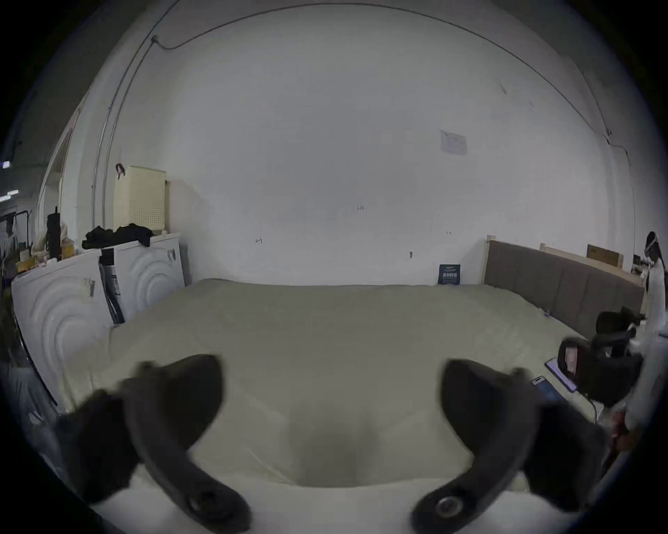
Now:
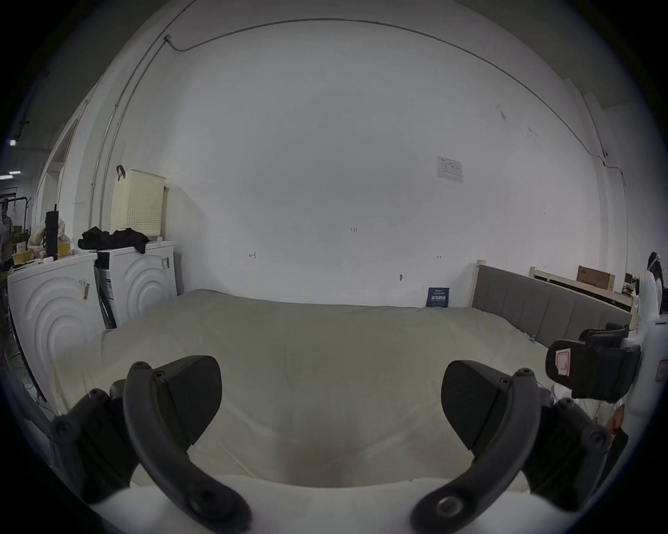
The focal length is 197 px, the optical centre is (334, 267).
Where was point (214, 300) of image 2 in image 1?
[222, 288]
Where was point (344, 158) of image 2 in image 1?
[345, 137]
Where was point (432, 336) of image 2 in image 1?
[446, 312]
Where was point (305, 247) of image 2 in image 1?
[312, 229]
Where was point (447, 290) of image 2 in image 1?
[458, 267]
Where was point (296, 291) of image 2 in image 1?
[305, 273]
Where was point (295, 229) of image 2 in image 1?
[300, 211]
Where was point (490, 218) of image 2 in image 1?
[497, 193]
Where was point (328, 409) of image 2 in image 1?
[343, 389]
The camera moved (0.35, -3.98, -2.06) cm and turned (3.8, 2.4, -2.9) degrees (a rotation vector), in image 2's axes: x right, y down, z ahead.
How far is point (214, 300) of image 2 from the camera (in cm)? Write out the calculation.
Same point in image 1: (222, 288)
Lens distortion: too large to triangulate
Depth by eye ≈ 101.7 cm
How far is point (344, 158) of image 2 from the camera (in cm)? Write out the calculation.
Same point in image 1: (345, 137)
Lens distortion: too large to triangulate
Depth by eye ≈ 111.9 cm
